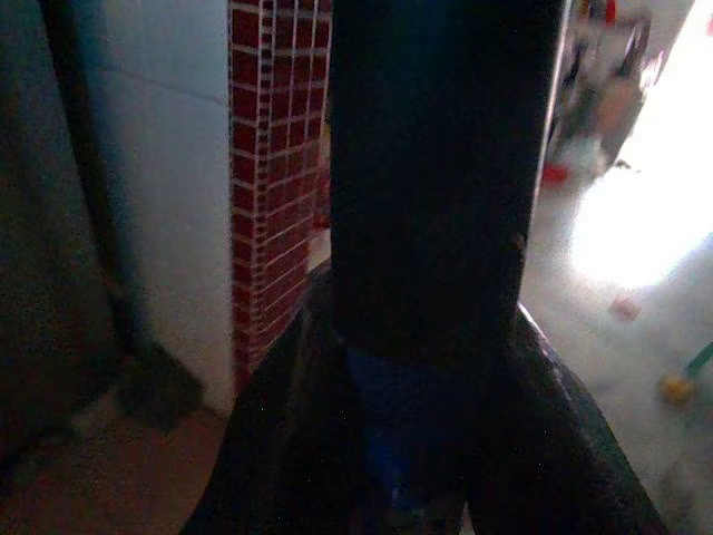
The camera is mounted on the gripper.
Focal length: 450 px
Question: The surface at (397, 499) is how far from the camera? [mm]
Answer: 67 millimeters

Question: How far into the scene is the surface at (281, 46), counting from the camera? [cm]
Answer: 61.3 centimeters

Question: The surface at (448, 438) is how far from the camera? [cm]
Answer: 6.5 centimeters

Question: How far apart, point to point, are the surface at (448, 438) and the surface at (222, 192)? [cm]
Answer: 73.2 centimeters

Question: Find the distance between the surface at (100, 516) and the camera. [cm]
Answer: 83.3 centimeters

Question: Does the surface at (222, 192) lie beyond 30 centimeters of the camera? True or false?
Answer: True

